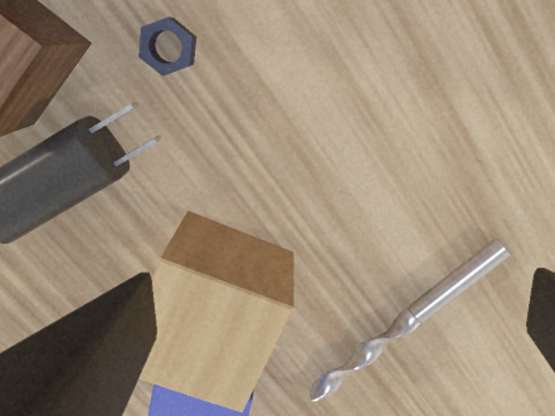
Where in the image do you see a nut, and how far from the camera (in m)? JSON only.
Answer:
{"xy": [152, 53], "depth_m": 0.169}

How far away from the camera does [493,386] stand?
0.216 meters

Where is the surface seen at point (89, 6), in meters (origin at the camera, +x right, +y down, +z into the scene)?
(-0.060, -0.065, 0.170)

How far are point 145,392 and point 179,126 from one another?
11.4 centimetres

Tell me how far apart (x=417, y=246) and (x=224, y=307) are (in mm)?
81

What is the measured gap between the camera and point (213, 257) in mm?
167

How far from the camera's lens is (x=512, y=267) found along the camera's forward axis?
197mm

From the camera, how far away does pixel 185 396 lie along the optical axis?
7.04 inches

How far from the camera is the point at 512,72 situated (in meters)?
0.172

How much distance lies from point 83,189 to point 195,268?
0.148 feet

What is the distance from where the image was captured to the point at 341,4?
167mm

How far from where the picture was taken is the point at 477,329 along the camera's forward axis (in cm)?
20.7

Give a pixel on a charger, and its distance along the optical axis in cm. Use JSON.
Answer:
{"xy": [49, 179], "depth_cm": 16.5}

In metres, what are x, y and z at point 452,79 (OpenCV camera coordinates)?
(0.062, -0.045, 0.174)

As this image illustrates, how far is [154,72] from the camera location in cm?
17.6
